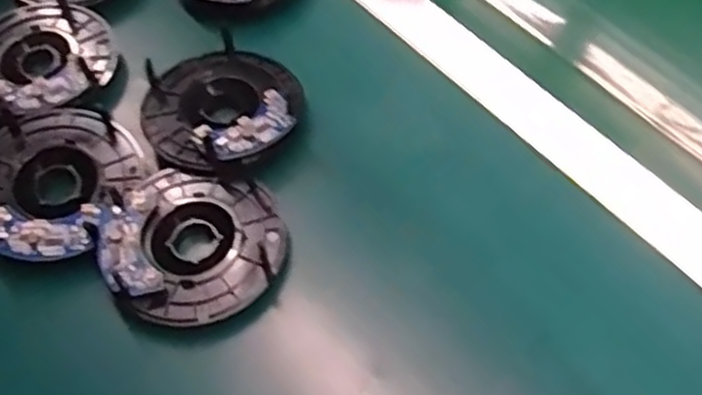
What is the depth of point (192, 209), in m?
0.410
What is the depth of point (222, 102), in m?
0.456
